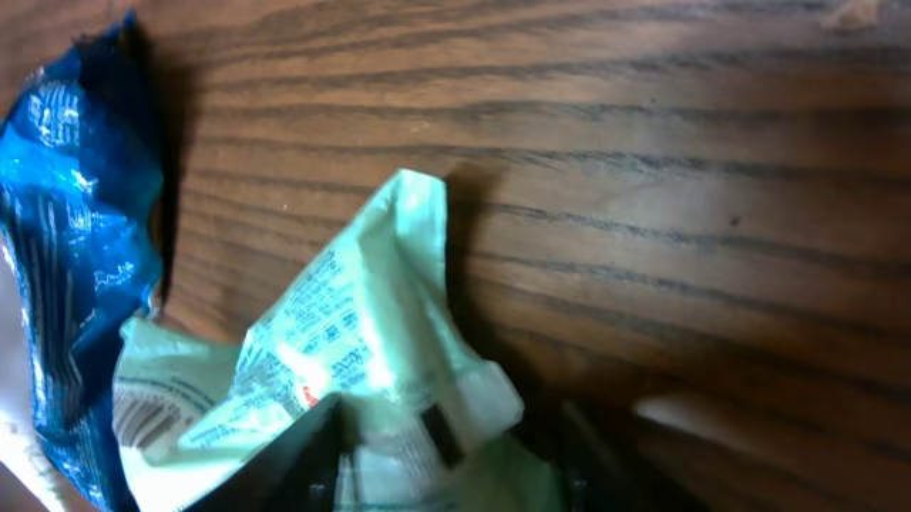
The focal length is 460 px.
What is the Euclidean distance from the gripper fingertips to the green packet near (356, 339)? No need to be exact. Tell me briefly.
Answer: Approximately 1 inch.
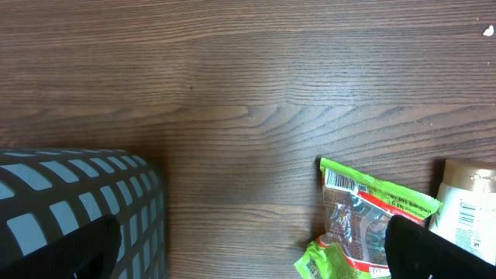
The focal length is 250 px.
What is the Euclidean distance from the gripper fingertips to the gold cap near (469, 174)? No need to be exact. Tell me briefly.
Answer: Approximately 11 inches.
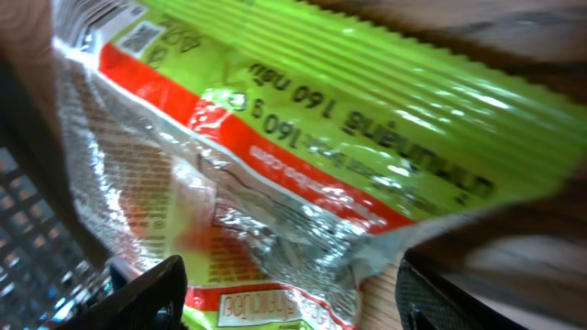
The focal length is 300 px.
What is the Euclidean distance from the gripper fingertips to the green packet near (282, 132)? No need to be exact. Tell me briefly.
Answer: Approximately 2 inches.
